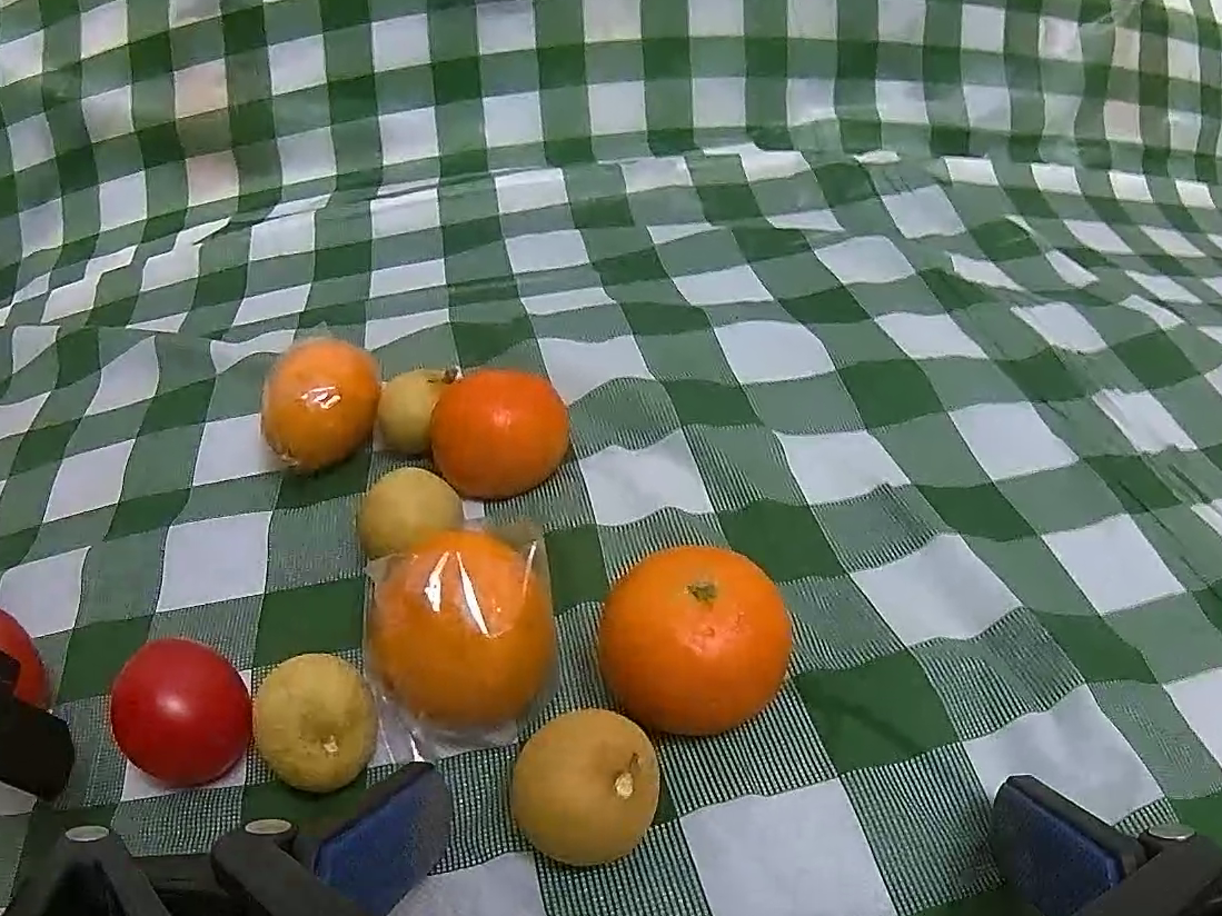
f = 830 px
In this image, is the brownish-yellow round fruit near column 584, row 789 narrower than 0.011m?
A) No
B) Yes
A) No
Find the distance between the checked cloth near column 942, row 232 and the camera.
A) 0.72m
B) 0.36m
B) 0.36m
